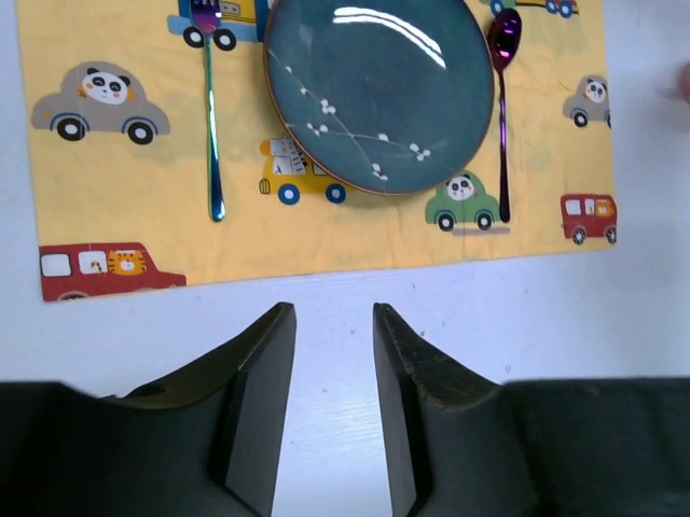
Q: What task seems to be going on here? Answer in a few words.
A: Setting a table
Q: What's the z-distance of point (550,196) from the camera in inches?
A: Approximately 17.7 in.
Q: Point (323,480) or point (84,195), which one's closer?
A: Point (84,195).
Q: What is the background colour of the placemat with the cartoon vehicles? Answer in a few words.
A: Pale yellow
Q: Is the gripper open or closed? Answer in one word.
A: Open
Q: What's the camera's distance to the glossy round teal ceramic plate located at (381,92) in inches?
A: Approximately 14.9 in.
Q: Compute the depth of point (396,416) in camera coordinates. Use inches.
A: Approximately 3.4 in.
